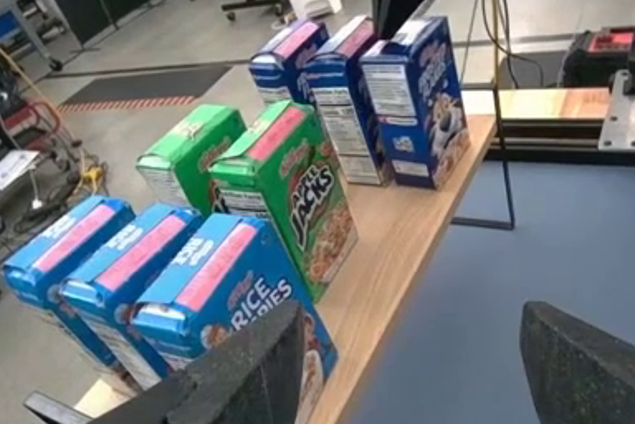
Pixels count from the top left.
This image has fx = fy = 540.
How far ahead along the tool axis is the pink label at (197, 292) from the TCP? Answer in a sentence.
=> The axial distance from the jaws to the pink label at (197, 292) is 4.9 in.
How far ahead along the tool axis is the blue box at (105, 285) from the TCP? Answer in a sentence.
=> The axial distance from the jaws to the blue box at (105, 285) is 5.8 in.
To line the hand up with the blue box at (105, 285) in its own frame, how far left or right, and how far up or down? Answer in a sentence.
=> To center the blue box at (105, 285) on the tool axis, the gripper moves 5.6 in to the left and 2.5 in down.
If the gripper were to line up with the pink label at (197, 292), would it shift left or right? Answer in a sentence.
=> Measured against the claw, the pink label at (197, 292) lies left.
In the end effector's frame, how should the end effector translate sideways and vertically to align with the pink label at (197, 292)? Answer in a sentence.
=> To line the gripper up with the pink label at (197, 292) in its own frame, it should move 3.4 in to the left and 2.2 in down.
